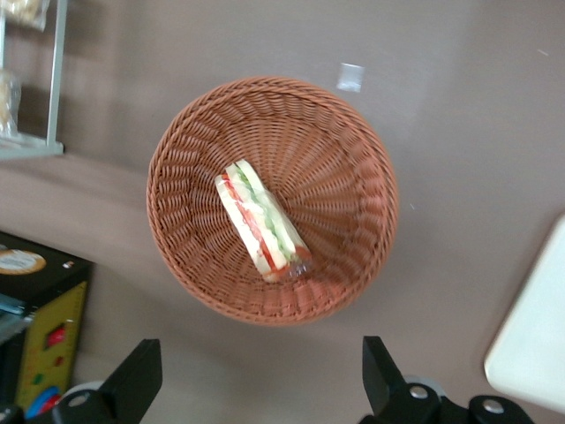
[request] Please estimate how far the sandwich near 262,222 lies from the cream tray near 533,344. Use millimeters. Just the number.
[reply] 414
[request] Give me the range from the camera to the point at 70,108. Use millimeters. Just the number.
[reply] 444
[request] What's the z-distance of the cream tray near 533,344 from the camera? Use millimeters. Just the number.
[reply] 463
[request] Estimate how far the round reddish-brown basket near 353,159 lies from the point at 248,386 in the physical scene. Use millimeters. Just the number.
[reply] 373
